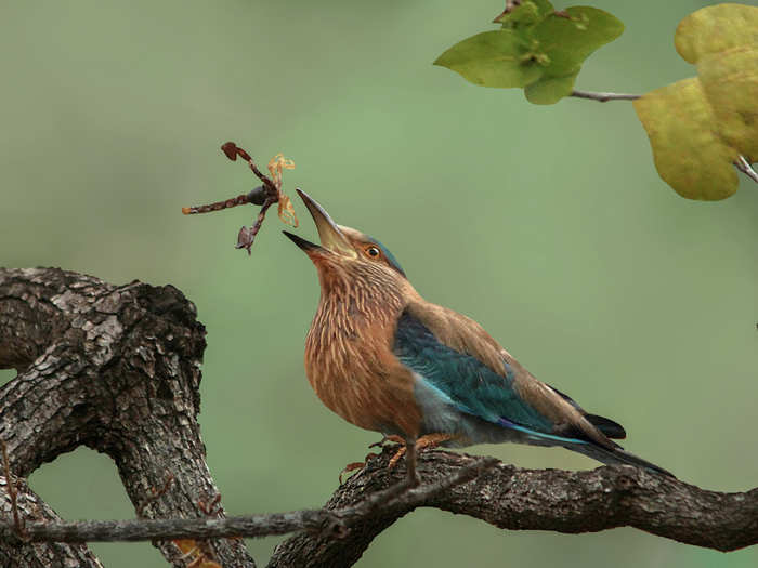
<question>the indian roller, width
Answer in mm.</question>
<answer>98</answer>
